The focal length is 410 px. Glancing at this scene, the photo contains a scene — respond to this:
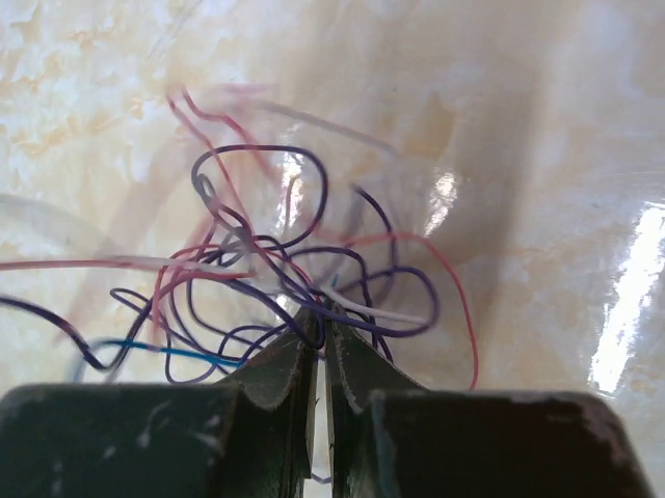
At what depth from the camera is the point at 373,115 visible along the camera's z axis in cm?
14.0

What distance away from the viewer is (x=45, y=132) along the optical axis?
21.4 cm

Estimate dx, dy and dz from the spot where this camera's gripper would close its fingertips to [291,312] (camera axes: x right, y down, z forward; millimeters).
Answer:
(-13, 5, 18)

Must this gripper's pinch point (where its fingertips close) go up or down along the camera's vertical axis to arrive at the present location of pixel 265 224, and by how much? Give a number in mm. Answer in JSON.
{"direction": "up", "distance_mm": 31}

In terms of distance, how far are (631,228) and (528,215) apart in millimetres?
27

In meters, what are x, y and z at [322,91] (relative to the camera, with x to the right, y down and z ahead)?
(-0.004, -0.058, 0.146)

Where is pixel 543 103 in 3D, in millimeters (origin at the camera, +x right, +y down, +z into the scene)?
(62, -44, 118)

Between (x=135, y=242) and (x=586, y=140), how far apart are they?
0.627 ft

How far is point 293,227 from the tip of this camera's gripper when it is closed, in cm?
3.4

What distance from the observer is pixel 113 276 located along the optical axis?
0.211 metres

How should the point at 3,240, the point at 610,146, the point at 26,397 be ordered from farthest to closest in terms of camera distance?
1. the point at 3,240
2. the point at 610,146
3. the point at 26,397

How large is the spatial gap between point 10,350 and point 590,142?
0.339m

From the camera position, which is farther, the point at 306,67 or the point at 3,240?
the point at 3,240

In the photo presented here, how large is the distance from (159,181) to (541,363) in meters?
0.171

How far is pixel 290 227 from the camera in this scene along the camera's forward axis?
0.161 metres

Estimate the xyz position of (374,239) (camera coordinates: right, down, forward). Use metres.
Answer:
(0.015, -0.005, 0.147)

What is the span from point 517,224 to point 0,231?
0.948 ft

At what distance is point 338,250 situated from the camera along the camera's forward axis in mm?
154

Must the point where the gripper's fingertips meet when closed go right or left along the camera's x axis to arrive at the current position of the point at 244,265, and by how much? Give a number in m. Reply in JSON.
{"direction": "left", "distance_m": 0.034}

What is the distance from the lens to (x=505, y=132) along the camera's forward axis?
12.3cm

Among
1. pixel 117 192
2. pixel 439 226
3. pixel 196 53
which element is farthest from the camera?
pixel 117 192

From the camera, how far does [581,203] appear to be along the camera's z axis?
0.118m

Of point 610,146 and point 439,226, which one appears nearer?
point 610,146

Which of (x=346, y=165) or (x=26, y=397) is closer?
(x=26, y=397)

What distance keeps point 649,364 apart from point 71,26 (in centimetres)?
27.1

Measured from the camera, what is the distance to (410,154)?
0.448 feet

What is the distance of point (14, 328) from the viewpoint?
26.0 cm
